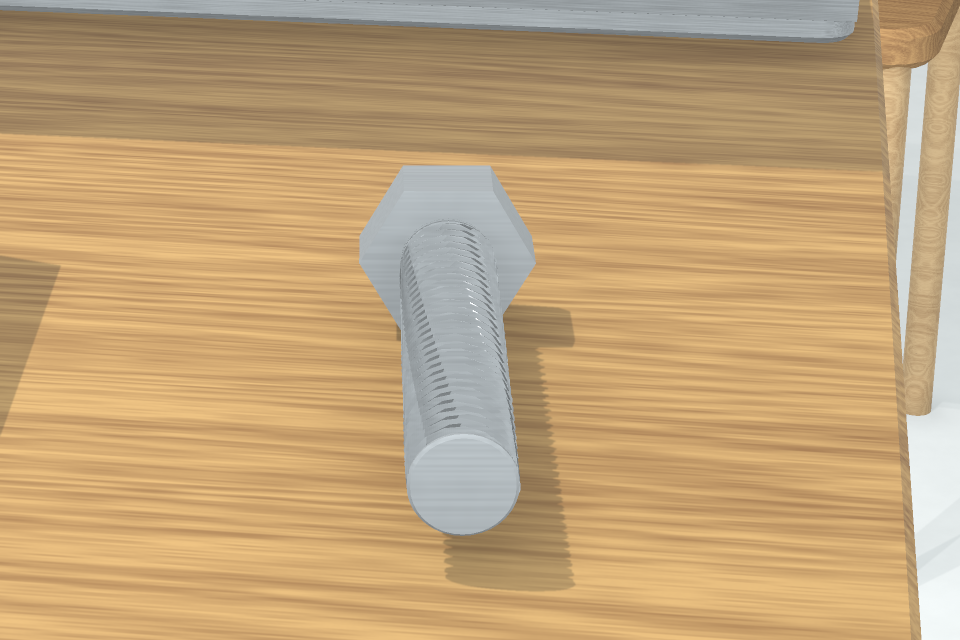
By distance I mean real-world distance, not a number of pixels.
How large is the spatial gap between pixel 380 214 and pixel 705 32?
8.66 inches

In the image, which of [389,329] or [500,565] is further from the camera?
[389,329]

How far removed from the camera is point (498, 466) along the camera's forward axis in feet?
1.52

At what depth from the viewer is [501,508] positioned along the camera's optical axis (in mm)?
467

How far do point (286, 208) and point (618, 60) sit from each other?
144 millimetres

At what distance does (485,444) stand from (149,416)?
0.298 feet

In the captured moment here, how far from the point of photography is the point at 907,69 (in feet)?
6.29

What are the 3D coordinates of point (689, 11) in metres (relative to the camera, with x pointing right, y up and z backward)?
(0.058, 0.085, -0.756)

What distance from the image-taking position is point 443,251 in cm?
54.1

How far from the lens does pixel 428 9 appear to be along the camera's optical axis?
2.504 feet

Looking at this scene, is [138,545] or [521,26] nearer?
[138,545]

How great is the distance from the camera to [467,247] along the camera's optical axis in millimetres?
544

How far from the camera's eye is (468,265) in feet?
1.75

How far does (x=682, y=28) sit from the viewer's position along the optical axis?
0.76 meters

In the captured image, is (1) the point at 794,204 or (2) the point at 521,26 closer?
(1) the point at 794,204

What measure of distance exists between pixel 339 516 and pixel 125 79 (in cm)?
26.0

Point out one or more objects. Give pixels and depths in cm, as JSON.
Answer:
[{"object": "bolt", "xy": [452, 336], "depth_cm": 50.0}]

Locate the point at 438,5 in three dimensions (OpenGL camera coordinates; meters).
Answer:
(-0.012, 0.087, -0.762)
